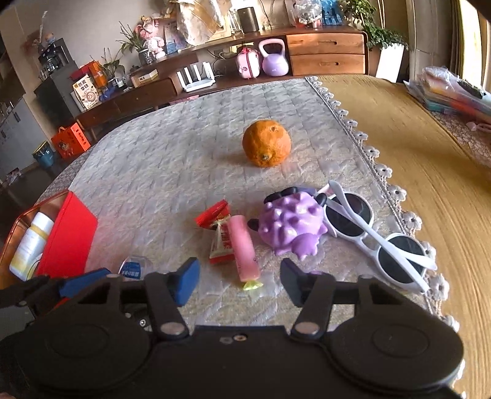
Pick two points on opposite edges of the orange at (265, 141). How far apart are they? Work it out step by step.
Actual size ~ 5.4 cm
Endpoints: (257, 120), (275, 166)
Size in the image = sqrt((275 - 257)**2 + (166 - 120)**2) = 49 px
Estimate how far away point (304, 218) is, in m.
0.153
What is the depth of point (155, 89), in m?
1.470
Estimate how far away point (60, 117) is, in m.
1.667
